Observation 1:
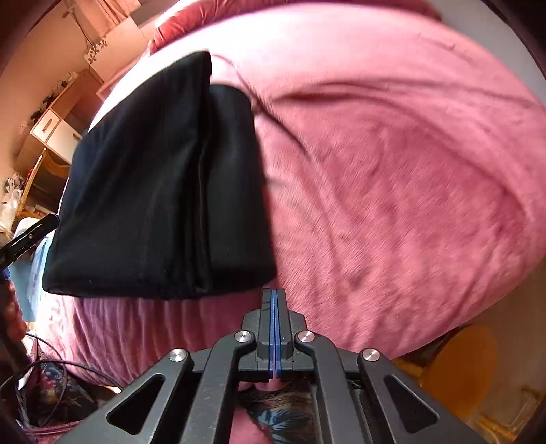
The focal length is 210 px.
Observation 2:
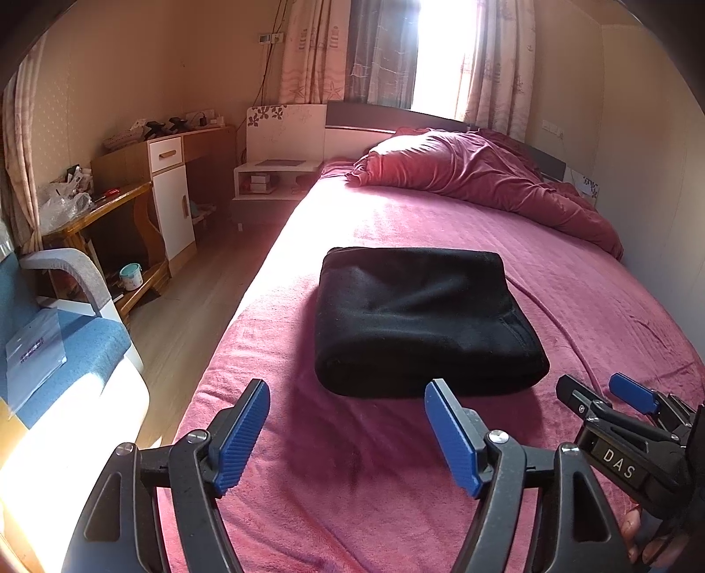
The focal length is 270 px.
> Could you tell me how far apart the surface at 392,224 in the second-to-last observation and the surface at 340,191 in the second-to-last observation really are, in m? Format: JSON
{"value_m": 0.044}
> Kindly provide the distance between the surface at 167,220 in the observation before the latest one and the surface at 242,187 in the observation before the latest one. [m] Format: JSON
{"value_m": 0.052}
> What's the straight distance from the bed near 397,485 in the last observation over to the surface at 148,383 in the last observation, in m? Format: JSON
{"value_m": 0.886}
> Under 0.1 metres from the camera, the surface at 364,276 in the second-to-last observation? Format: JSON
{"value": false}
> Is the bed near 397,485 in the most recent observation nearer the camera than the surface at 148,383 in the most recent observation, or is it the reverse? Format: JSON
{"value": "bed near 397,485 in the most recent observation"}
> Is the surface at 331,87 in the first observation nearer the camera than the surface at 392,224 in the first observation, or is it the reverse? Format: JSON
{"value": "surface at 392,224 in the first observation"}
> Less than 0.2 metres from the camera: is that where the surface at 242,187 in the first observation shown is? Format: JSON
{"value": true}
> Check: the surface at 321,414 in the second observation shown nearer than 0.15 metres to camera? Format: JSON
{"value": false}
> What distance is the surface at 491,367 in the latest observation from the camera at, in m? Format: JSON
{"value_m": 0.243}
